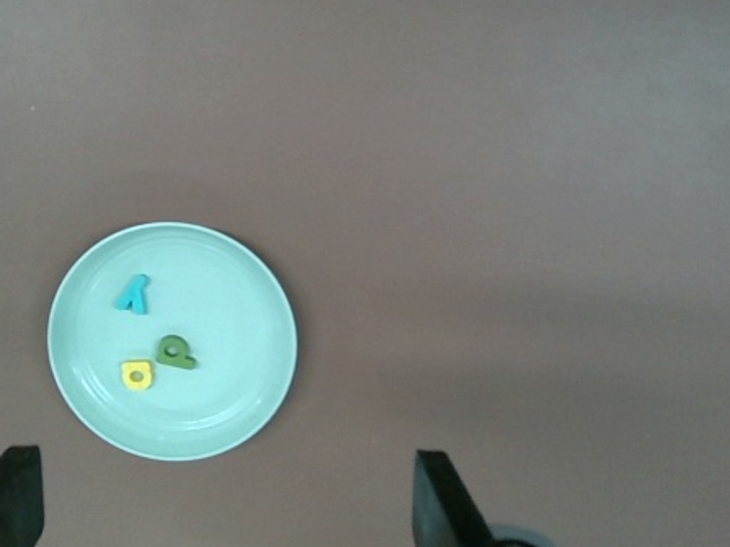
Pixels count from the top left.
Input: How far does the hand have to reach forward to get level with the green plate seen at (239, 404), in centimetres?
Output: ~35.1 cm
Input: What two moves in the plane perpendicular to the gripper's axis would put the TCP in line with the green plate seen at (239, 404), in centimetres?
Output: 1.6 cm left, 12.3 cm down
